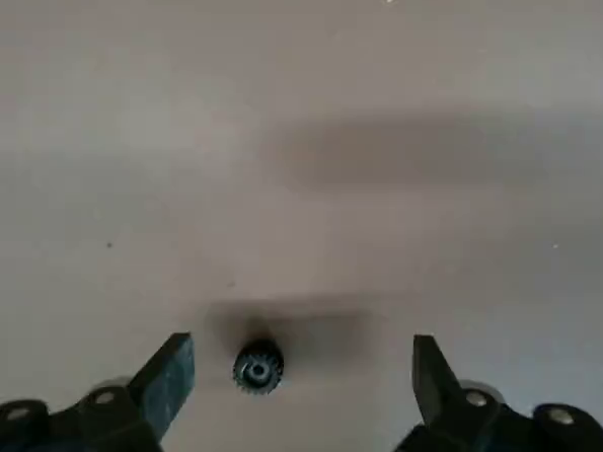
> To point directly at the small dark toothed gear, which way does the arm need to shift in the wrist camera view, upward or downward?
down
> Looking at the image, is the small dark toothed gear situated on the gripper's left or right?
left
